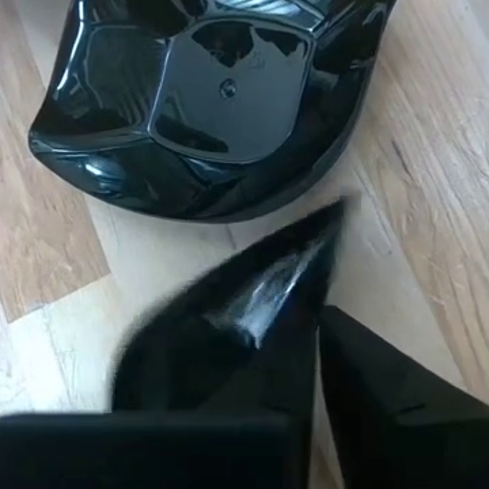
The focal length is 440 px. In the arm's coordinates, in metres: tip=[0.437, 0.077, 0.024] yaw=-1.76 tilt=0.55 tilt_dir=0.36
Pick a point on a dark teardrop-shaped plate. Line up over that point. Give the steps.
Dark teardrop-shaped plate: at (235, 319)
Going straight down, the gripper lands at: (329, 317)
Error right in the picture ~ -0.022 m
Error up in the picture ~ 0.000 m
Picture right, in the arm's axes = (cos(yaw), sin(yaw)) = (cos(-1.76), sin(-1.76)) = (-0.188, -0.982)
Picture up, in the arm's axes = (-sin(yaw), cos(yaw)) = (0.982, -0.188)
Move = error right * picture right + error up * picture up = -0.022 * (-0.188, -0.982) + 0.000 * (0.982, -0.188) = (0.004, 0.022) m
Goal = tip + move = (0.437, 0.077) + (0.004, 0.022) = (0.441, 0.099) m
Length of the move = sqrt(0.004**2 + 0.022**2) = 0.022 m
Lined up already (within 0.02 m)? 0.022 >= 0.02, so no
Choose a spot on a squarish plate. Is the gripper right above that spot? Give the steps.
Squarish plate: at (213, 101)
Going straight down, the gripper lands at: (329, 317)
Error right in the picture ~ -0.033 m
Error up in the picture ~ 0.064 m
Picture right, in the arm's axes = (cos(yaw), sin(yaw)) = (cos(-1.76), sin(-1.76)) = (-0.188, -0.982)
Picture up, in the arm's axes = (-sin(yaw), cos(yaw)) = (0.982, -0.188)
Move = error right * picture right + error up * picture up = -0.033 * (-0.188, -0.982) + 0.064 * (0.982, -0.188) = (0.069, 0.020) m
Goal = tip + move = (0.437, 0.077) + (0.069, 0.020) = (0.506, 0.097) m
Length of the move = sqrt(0.069**2 + 0.020**2) = 0.072 m
Lined up (within 0.02 m)? 0.072 >= 0.02, so no
